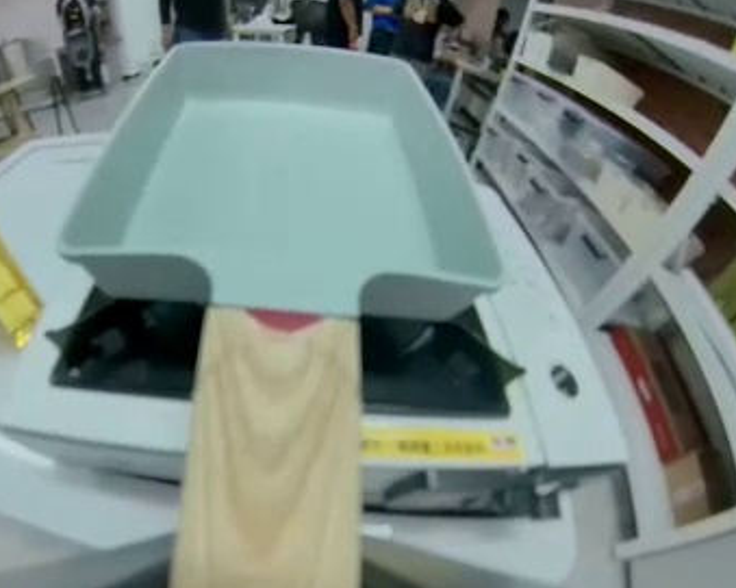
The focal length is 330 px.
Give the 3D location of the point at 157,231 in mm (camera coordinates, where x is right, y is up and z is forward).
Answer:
(-75, 27, 105)

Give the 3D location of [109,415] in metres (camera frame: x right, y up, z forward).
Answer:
(-0.099, -0.045, 0.093)

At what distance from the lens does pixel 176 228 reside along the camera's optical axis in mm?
110

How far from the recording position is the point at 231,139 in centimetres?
14.5

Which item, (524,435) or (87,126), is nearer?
(524,435)

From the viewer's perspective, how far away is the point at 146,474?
129 millimetres

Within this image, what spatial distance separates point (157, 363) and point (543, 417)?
189mm

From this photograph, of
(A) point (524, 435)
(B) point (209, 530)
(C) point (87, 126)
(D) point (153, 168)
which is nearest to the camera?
(B) point (209, 530)

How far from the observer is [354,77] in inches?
7.27

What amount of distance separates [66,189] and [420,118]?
1.498 feet

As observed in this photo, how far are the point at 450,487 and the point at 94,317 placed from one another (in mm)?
169

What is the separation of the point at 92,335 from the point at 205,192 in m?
0.079

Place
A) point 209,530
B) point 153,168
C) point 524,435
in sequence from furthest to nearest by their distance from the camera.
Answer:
point 524,435 > point 153,168 > point 209,530

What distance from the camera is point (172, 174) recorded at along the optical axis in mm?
121

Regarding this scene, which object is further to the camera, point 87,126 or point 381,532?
point 87,126

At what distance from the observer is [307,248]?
128 millimetres

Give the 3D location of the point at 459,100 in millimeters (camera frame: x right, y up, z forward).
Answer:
(1377, 2704, 4590)

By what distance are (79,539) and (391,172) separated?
10.50 inches

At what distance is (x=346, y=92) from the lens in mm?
186

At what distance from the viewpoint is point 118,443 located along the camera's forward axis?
8.8 centimetres

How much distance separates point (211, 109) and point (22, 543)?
0.958ft

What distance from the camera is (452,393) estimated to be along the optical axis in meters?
0.150

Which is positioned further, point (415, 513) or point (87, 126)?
point (87, 126)
